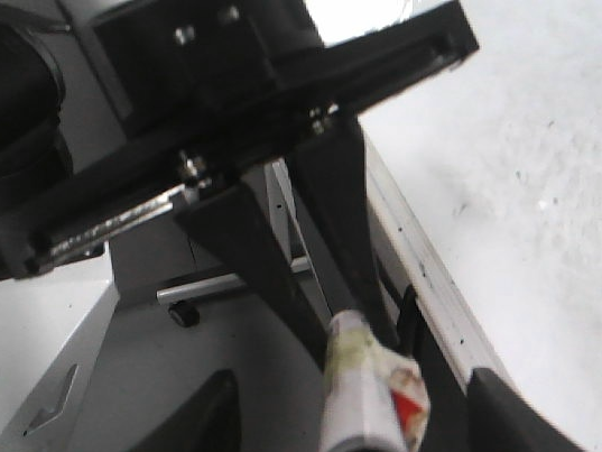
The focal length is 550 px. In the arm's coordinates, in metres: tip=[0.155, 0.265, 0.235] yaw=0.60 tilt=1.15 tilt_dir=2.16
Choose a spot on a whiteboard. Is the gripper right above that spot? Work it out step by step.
Whiteboard: at (599, 224)
Spot straight below the gripper: (359, 406)
Error right in the picture ~ 0.107 m
Error up in the picture ~ 0.115 m
Picture right, in the arm's axes = (cos(yaw), sin(yaw)) = (cos(0.60), sin(0.60)) = (0.825, 0.565)
Picture up, in the arm's axes = (-sin(yaw), cos(yaw)) = (-0.565, 0.825)
Move = error right * picture right + error up * picture up = 0.107 * (0.825, 0.565) + 0.115 * (-0.565, 0.825) = (0.023, 0.155) m
Target = tip + move = (0.155, 0.265) + (0.023, 0.155) = (0.178, 0.420) m
Distance to move = sqrt(0.023**2 + 0.155**2) = 0.157 m
Lined up (within 0.02 m)? 0.157 >= 0.02, so no
